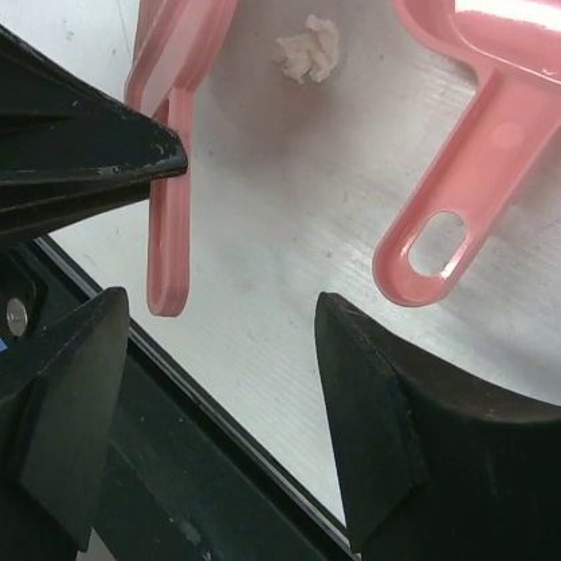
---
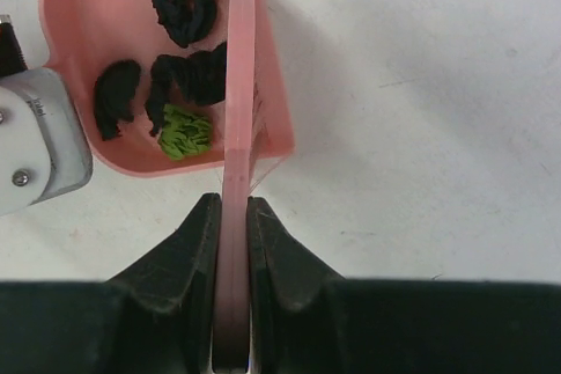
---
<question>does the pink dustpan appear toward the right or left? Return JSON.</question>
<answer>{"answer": "left"}</answer>
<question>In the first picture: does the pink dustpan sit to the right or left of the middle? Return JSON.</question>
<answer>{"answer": "right"}</answer>
